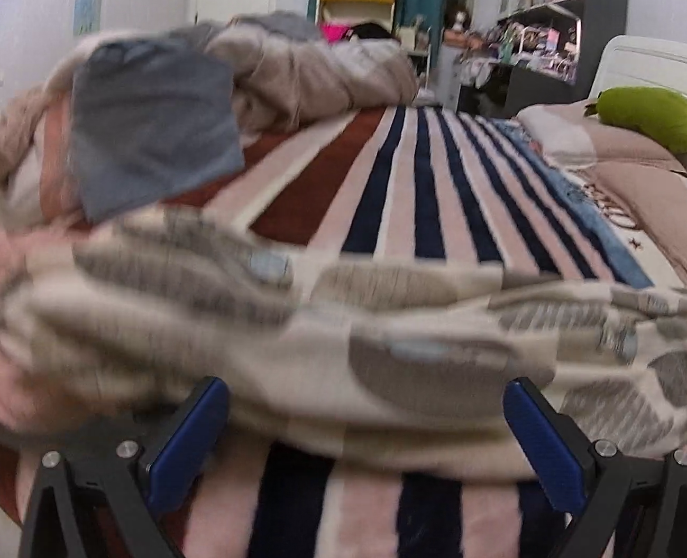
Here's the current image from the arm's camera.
Please determine whether the crumpled beige duvet at [307, 72] is closer to the camera than the grey-blue cloth at [153, 135]. No.
Pixel [204, 40] or pixel [517, 29]: which one is nearer the camera? Pixel [204, 40], I think.
Farther one, the striped blanket at [412, 193] or the pants at [370, 352]? The striped blanket is deeper.
Give me the direct distance from pixel [239, 48] to the grey-blue cloth at [153, 135]. Use cm. 32.4cm
